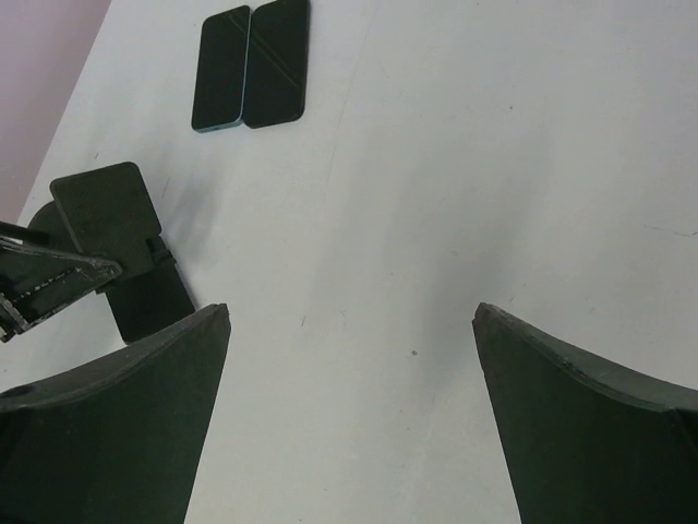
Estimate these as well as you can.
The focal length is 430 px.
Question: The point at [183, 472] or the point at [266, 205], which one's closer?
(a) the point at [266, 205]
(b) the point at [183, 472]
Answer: b

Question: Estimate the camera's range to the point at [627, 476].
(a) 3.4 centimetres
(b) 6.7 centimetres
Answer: b

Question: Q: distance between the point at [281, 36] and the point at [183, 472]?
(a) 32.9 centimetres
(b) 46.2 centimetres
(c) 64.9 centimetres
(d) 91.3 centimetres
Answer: b

